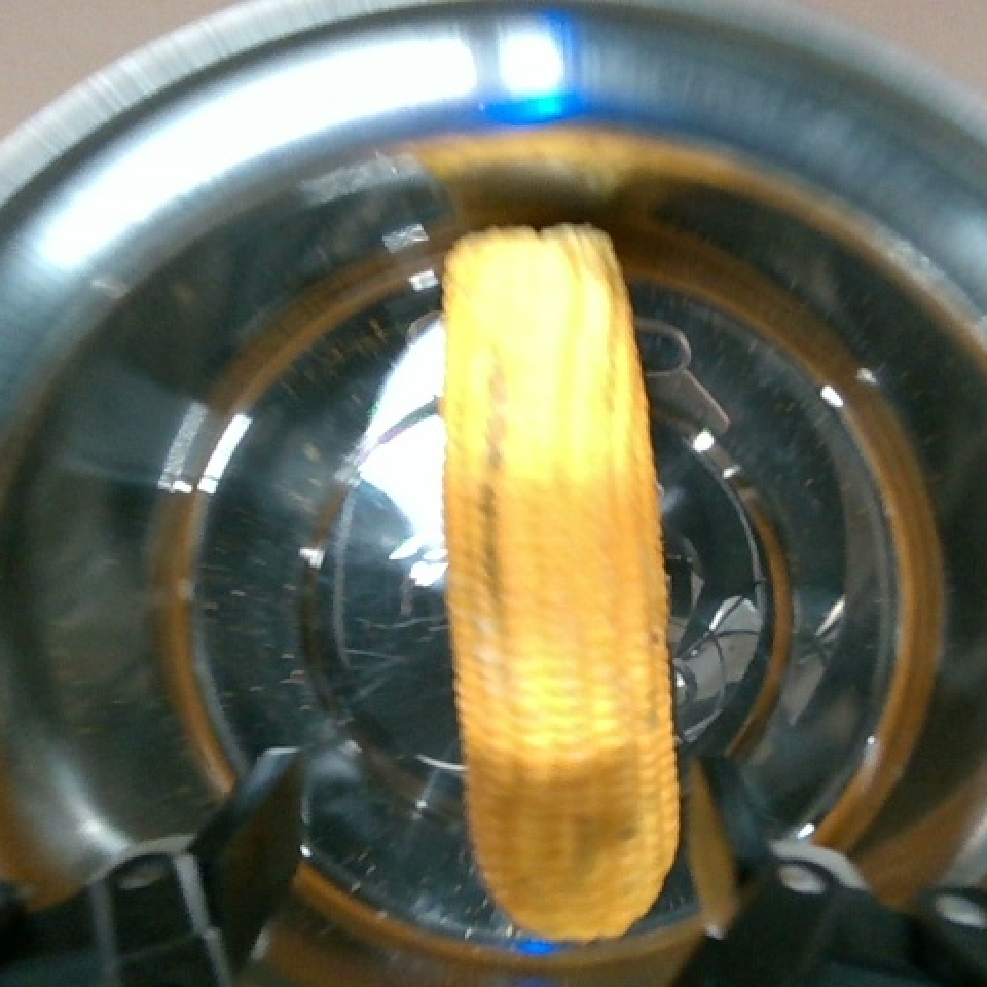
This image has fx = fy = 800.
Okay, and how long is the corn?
about 6.6 inches
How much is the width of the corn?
about 2.0 inches
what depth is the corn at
about 7.0 inches
